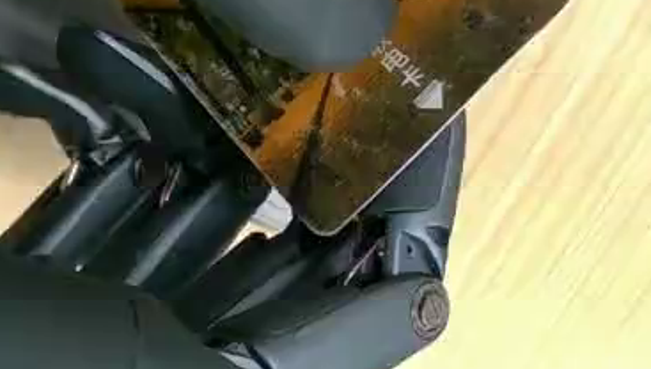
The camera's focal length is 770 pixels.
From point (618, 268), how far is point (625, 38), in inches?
Around 3.7in.
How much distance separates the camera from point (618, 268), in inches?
Approximately 11.7in.
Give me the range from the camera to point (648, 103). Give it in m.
I'd say 0.273m.
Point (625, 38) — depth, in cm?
Around 25.9cm.
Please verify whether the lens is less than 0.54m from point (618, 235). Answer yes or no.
Yes.
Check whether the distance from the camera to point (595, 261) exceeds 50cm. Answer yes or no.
No.
